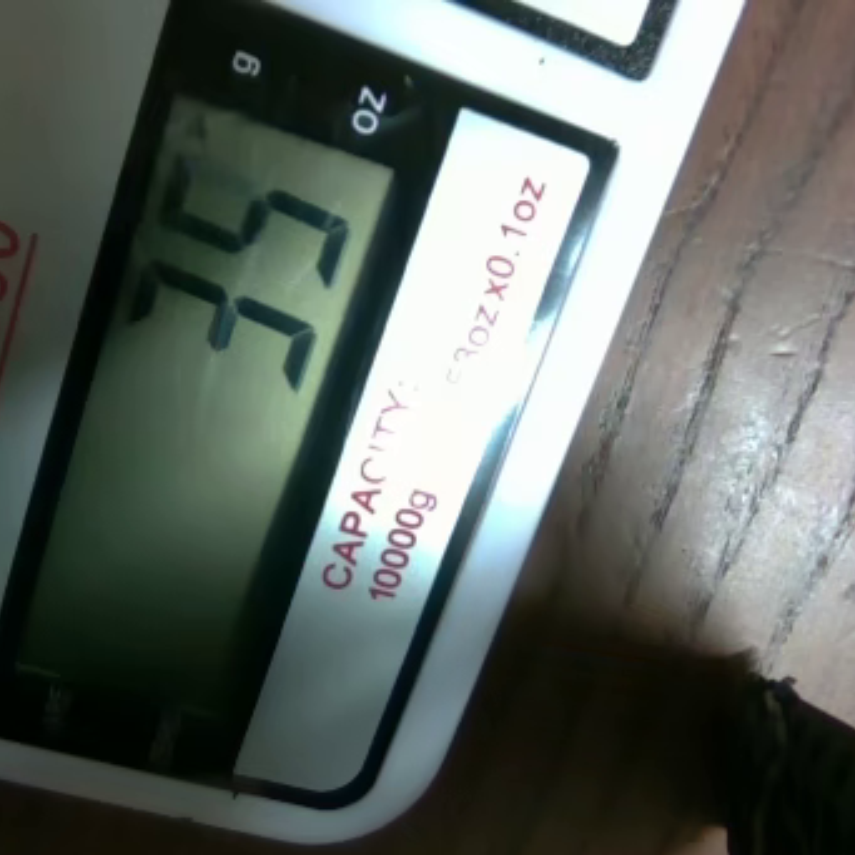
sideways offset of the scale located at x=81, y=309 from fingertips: 22 mm left.
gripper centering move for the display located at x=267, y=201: 6 mm left, 61 mm up.
